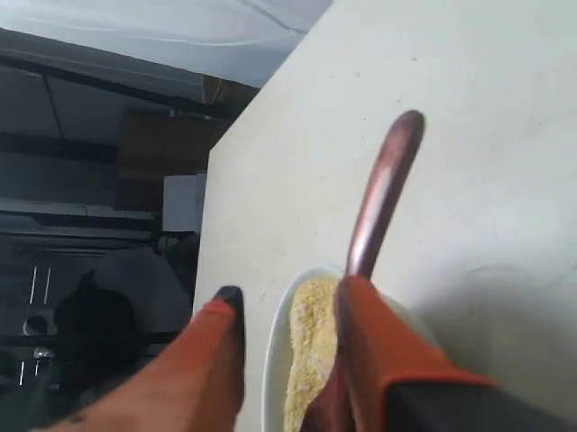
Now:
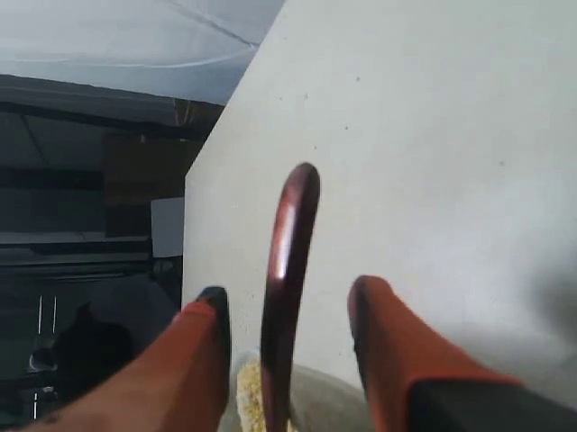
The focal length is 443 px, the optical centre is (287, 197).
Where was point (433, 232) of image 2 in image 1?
[474, 179]
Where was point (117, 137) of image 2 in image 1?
[136, 112]
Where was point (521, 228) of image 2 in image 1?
[549, 169]
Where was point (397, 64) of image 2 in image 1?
[453, 47]
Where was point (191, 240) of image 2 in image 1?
[212, 212]
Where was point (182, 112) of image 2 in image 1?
[211, 90]
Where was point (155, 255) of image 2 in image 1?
[165, 229]
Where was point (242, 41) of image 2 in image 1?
[281, 26]
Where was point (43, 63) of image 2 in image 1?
[93, 31]
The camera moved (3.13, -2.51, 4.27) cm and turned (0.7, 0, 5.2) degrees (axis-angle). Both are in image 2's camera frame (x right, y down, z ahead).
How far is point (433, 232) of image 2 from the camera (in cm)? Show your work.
Match in image 1: (474, 179)
Lens distortion: small
Without the rotation = (474, 179) rotated by (-0.7, 0, -5.2) degrees = (472, 168)
Parallax in y = 168 − 232 = -64 px
Pixels from centre = 168 − 197 = -29 px
Depth = (focal length × move down − pixels from centre × move ahead) / parallax = (443 × (-2.51) − (-29) × 4.27) / (-64) = (-1111.93 − (-123.83)) / (-64) = -988.1 / (-64) = 15.4 cm
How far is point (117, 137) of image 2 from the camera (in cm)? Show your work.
Match in image 1: (136, 112)
Lens distortion: small
Without the rotation = (136, 112) rotated by (-0.7, 0, -5.2) degrees = (129, 132)
Parallax in x = 129 − 117 = 12 px
Pixels from centre = 129 − 287 = -158 px
Depth = (focal length × move right − pixels from centre × move ahead) / parallax = (443 × 3.13 − (-158) × 4.27) / 12 = (1386.59 − (-674.66)) / 12 = 2061.25 / 12 = 171.8 cm
